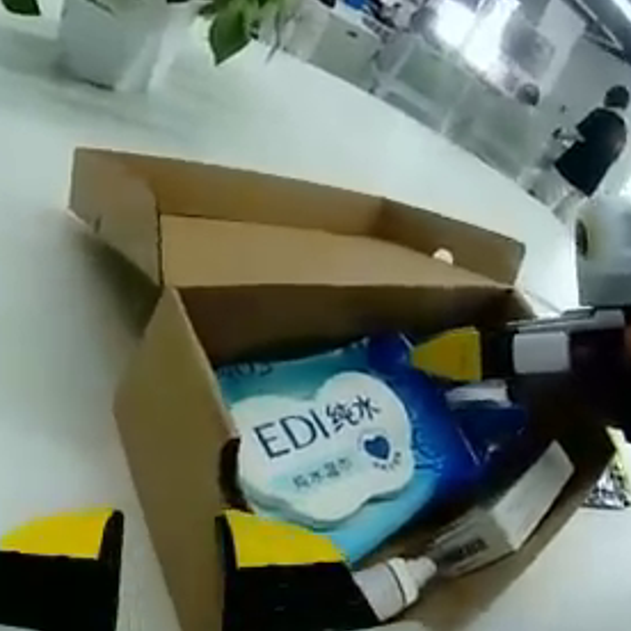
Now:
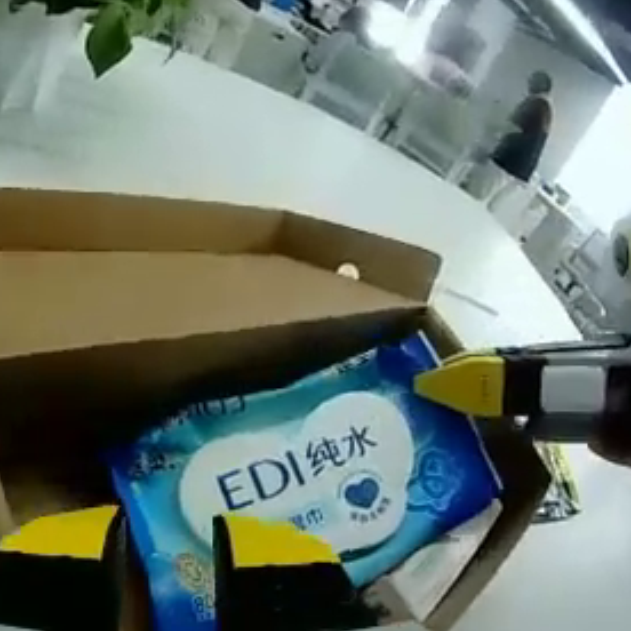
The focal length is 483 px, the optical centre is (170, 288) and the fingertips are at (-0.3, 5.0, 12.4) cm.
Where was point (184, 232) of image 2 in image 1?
[302, 209]
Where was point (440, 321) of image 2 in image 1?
[523, 302]
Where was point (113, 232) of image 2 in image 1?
[248, 203]
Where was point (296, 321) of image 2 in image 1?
[415, 285]
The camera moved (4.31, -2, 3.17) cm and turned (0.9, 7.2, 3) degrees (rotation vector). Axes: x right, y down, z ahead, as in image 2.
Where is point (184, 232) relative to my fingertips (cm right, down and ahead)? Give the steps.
Same point in image 1: (302, 209)
Lens distortion: too large to triangulate
Depth ≈ 35.4 cm
Right of the camera = (x - centre x) · depth / focal length = (184 - 170) · 35.4 / 483 = 1.0 cm
Down from the camera = (y - centre y) · depth / focal length = (232 - 288) · 35.4 / 483 = -4.1 cm
Offset = (right, down, depth) - fingertips = (1.0, -4.1, 35.4) - (-0.3, 5.0, 12.4) = (1.3, -9.1, 23.0) cm
Would closing now pinch that exact spot? no
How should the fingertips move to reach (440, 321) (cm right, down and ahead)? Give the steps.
Same point in image 1: (523, 302)
Lens distortion: too large to triangulate
Depth ≈ 28.9 cm
Right of the camera ≈ 18.2 cm
Down from the camera ≈ 2.2 cm
Offset = (right, down, depth) - fingertips = (18.2, 2.2, 28.9) - (-0.3, 5.0, 12.4) = (18.5, -2.8, 16.5) cm
Would closing now pinch that exact spot? no
